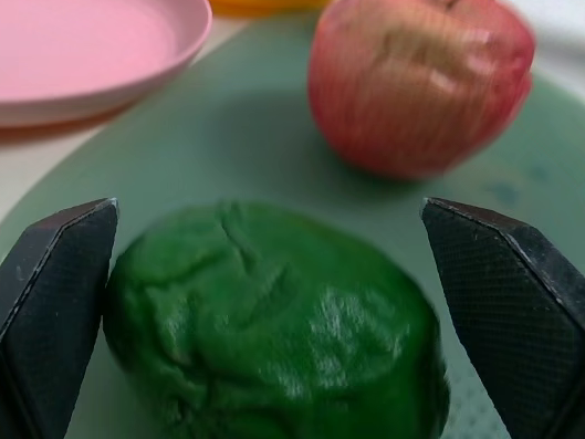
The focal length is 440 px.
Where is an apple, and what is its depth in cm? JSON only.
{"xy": [419, 79], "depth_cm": 13.5}
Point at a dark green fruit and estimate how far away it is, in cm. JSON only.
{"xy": [259, 323], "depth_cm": 7.0}
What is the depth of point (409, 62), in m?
0.14
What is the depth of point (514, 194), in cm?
18.3
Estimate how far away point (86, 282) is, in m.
0.08
